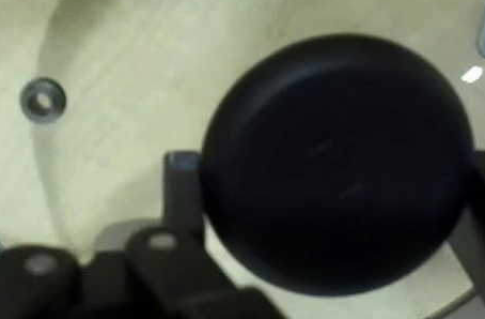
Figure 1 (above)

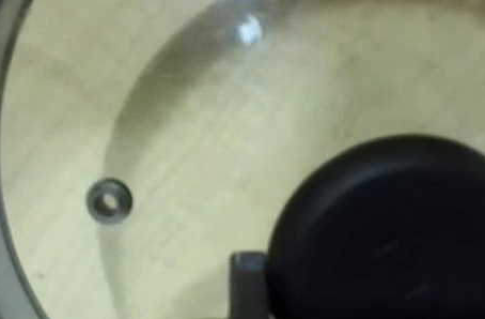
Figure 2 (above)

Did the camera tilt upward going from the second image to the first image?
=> no
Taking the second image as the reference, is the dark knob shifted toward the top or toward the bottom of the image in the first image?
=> toward the top
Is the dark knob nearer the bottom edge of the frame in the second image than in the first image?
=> yes
